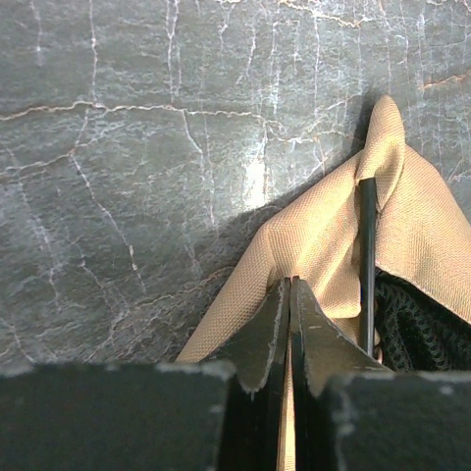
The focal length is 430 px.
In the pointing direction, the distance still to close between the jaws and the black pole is 3.3 centimetres.
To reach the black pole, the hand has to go right.
